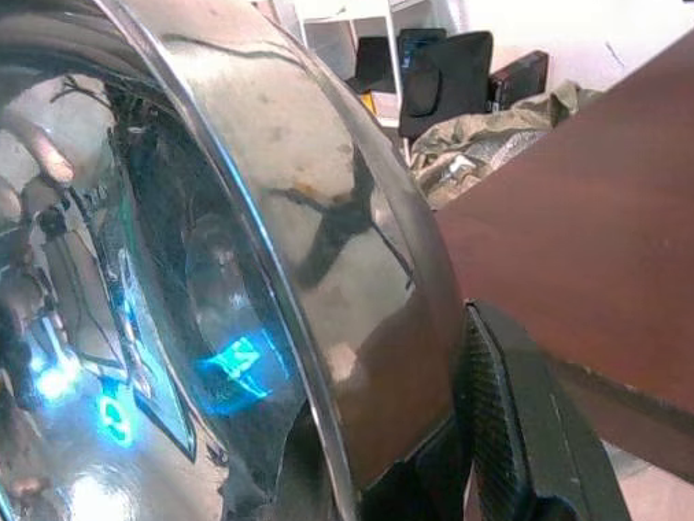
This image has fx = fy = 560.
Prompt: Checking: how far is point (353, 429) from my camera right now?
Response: 6.3 cm

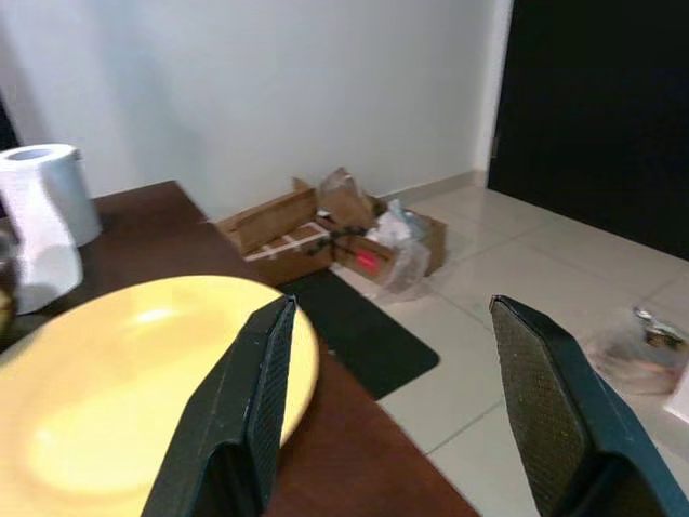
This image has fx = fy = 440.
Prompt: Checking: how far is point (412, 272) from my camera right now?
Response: 143.7 cm

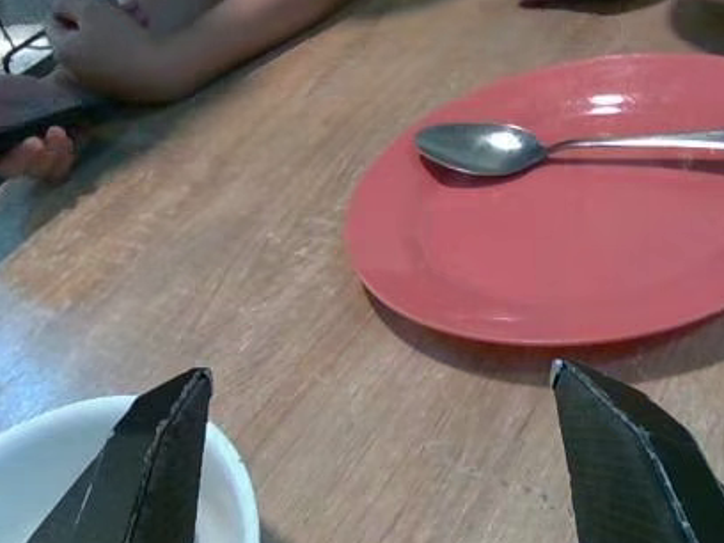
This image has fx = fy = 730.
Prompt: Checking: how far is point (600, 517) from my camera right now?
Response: 9.3 cm

